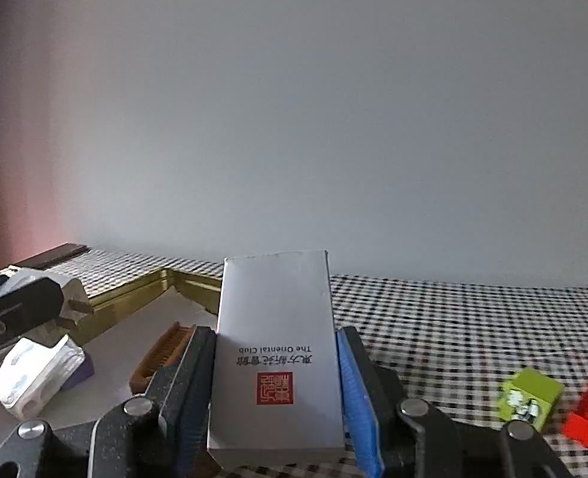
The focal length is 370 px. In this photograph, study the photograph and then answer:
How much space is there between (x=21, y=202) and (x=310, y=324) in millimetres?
969

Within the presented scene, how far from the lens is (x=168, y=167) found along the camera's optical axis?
595 millimetres

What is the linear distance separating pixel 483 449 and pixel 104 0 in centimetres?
84.1

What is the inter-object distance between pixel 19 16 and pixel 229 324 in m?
1.09

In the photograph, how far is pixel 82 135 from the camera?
2.118ft

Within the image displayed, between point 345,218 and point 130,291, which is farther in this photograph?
point 345,218

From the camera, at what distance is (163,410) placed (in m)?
0.07

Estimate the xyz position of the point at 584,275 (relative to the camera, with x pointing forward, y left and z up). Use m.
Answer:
(0.416, -0.434, -0.052)

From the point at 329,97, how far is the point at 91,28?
0.53 m

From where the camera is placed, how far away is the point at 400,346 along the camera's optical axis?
33.4 centimetres

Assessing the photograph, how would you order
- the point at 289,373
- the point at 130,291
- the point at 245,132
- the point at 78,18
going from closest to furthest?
the point at 289,373 < the point at 130,291 < the point at 245,132 < the point at 78,18

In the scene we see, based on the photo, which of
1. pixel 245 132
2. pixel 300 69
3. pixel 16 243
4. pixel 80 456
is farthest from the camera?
pixel 16 243

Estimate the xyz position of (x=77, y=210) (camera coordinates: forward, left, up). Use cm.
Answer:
(69.4, 46.7, 6.4)

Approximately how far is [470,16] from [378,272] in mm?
394

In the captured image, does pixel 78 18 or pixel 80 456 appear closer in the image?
pixel 80 456

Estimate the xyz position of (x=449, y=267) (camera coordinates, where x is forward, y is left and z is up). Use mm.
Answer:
(484, -220, -40)

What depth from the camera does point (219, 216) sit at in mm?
585

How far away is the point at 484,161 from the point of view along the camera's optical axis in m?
0.44

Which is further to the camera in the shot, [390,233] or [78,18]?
[78,18]

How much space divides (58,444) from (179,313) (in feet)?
1.04

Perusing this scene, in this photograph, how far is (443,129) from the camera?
0.45 meters

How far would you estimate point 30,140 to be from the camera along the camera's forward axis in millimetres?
702

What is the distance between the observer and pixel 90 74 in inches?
23.87
